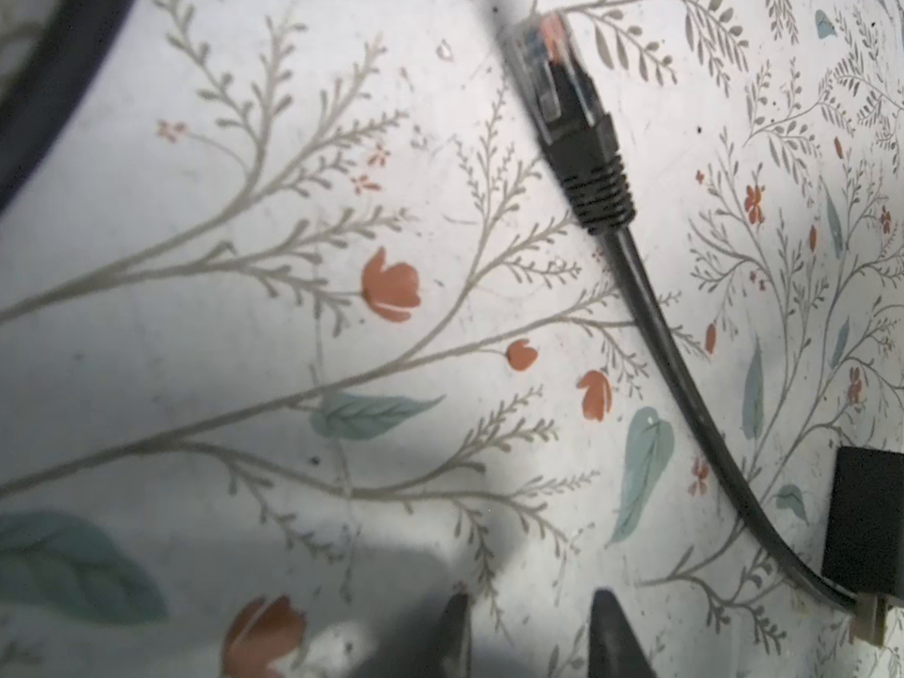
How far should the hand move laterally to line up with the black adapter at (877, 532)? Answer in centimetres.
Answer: Right by 13.1 cm.
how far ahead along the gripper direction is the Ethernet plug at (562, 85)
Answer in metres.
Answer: 0.053 m.
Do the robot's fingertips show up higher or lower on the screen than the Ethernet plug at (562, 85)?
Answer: Lower.
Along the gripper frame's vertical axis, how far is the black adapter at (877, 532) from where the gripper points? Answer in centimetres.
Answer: Down by 6.7 cm.
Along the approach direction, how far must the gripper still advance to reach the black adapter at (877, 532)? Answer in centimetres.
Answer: 8.1 cm.
